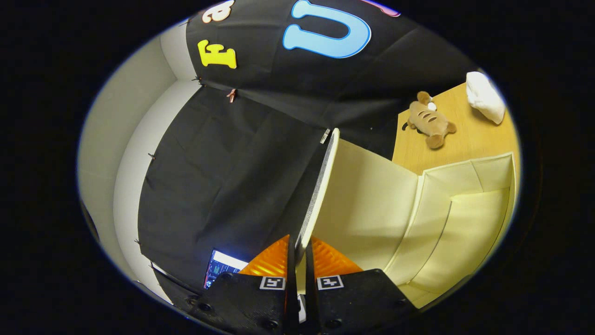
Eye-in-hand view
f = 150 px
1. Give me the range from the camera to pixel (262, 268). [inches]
Its depth is about 3.1 inches.
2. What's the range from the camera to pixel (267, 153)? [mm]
Its depth is about 880 millimeters.
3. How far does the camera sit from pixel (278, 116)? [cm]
Depth: 91.5 centimeters.
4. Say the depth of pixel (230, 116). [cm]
About 90.5 centimeters from the camera.
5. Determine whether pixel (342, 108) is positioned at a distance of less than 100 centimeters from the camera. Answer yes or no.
yes
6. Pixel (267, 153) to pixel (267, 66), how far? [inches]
The distance is about 22.6 inches.
